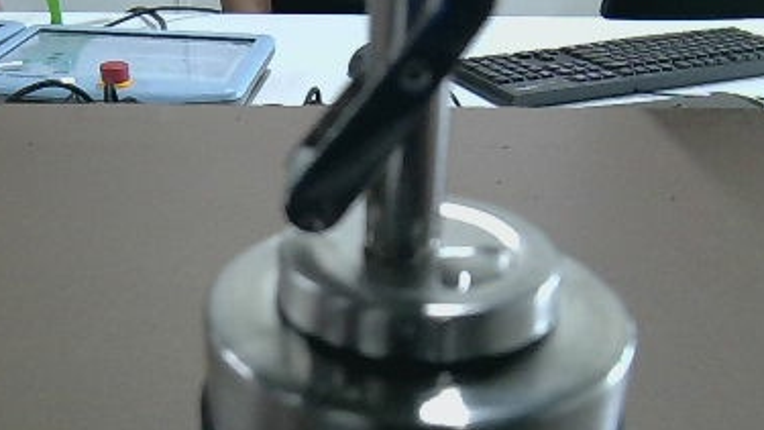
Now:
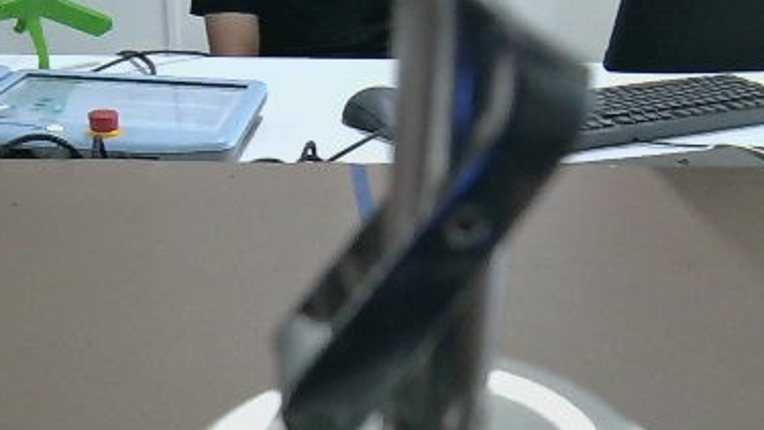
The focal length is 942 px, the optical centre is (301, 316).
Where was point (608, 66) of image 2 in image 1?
[605, 14]
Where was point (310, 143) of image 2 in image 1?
[315, 89]
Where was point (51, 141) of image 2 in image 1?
[65, 88]
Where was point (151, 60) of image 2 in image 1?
[161, 16]
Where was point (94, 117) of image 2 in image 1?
[106, 68]
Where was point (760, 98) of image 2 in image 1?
[761, 50]
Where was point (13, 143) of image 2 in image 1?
[28, 90]
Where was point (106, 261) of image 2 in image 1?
[117, 194]
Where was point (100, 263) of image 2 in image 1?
[112, 195]
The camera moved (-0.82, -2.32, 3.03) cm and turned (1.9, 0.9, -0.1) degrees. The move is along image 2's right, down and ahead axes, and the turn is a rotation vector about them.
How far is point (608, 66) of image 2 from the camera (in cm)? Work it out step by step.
Match in image 1: (605, 14)
Lens distortion: small
Corrected for the turn = (605, 14) rotated by (-1.9, -0.9, 0.1) degrees = (586, 50)
Shift in x = 586 − 608 = -22 px
Pixels from centre = 586 − 301 = 285 px
Depth = (focal length × move right − pixels from centre × move ahead) ÷ shift = (942 × (-0.82) − 285 × 3.03) ÷ (-22) = (-772.44 − 863.55) ÷ (-22) = -1635.99 ÷ (-22) = 74.4 cm
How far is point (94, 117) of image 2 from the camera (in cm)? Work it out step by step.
Match in image 1: (106, 68)
Lens distortion: small
Corrected for the turn = (106, 68) rotated by (-1.9, -0.9, 0.1) degrees = (93, 100)
Shift in y = 100 − 117 = -17 px
Pixels from centre = 100 − 316 = -216 px
Depth = (focal length × move down − pixels from centre × move ahead) ÷ shift = (942 × (-2.32) − (-216) × 3.03) ÷ (-17) = (-2185.44 − (-654.48)) ÷ (-17) = -1530.96 ÷ (-17) = 90.1 cm
